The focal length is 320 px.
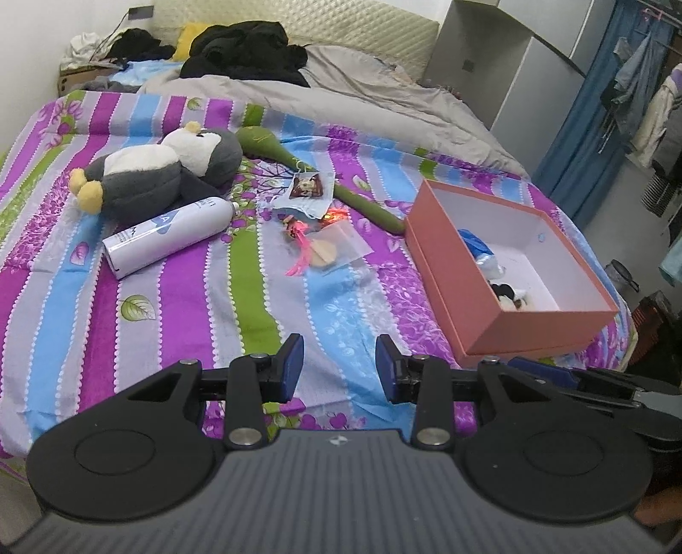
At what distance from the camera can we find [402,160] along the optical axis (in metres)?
0.813

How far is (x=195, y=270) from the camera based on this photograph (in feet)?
1.373

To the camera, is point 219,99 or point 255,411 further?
point 219,99

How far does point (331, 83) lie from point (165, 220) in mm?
910

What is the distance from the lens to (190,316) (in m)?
0.359

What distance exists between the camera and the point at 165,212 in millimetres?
455

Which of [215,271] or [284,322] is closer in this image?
[284,322]

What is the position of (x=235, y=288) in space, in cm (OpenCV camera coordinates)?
(-13.6, 2.8, 40.1)

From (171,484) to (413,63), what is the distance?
2.361 metres

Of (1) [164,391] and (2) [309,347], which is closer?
(1) [164,391]

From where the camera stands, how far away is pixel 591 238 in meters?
2.003

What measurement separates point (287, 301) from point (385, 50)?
200.8 centimetres

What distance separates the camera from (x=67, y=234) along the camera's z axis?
1.270 feet

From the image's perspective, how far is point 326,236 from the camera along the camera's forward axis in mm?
509

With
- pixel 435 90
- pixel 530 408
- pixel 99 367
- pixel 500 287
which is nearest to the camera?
pixel 530 408

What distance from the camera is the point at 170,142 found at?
0.468m

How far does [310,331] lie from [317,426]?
0.128 meters

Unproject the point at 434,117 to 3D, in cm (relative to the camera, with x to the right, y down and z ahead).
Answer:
(34.6, -54.7, 104.6)

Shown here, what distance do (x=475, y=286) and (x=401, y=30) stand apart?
203.7 centimetres

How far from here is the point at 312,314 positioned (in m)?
0.426

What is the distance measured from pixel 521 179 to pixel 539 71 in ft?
4.432

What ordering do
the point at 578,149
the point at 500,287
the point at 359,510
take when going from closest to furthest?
the point at 359,510 < the point at 500,287 < the point at 578,149

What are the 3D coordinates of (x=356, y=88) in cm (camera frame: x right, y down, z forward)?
(6.1, -66.8, 106.5)
